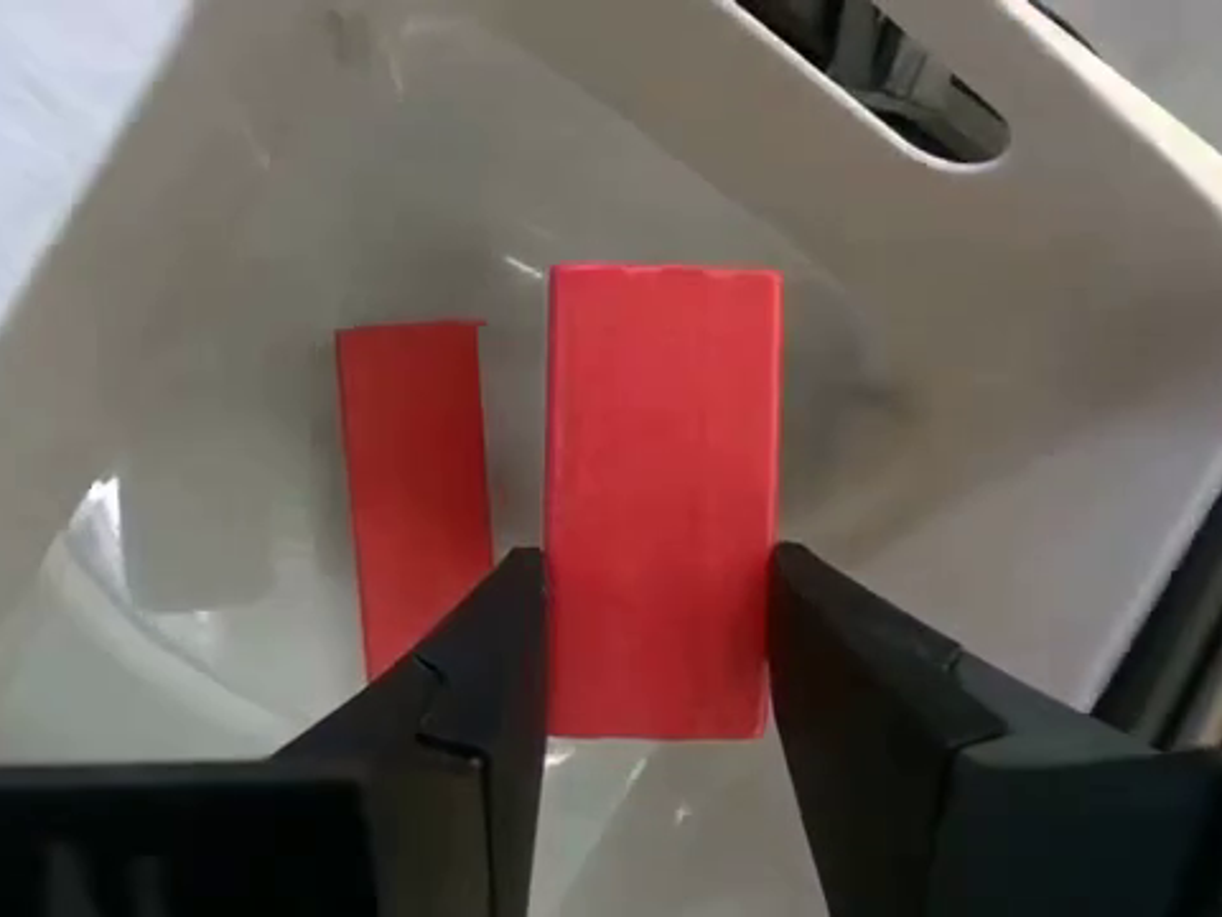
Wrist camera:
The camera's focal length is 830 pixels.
What depth does the camera see the red block at (665, 332) at? 101 mm
How long is the red block at (665, 332) please? 57 mm
Not the length, the width: how wide is the red block at (665, 332)? 28 mm
